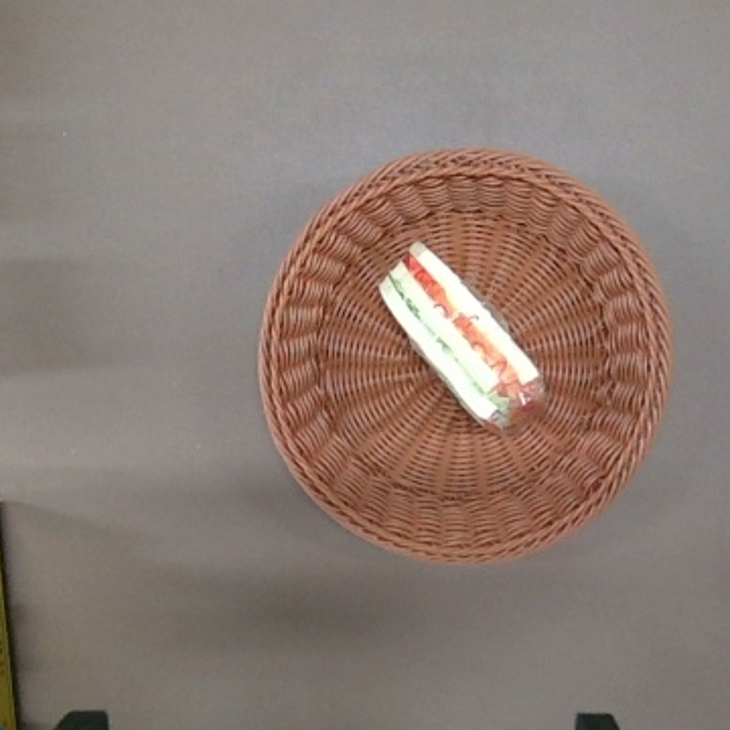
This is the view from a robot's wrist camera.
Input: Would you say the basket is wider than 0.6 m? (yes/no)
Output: no
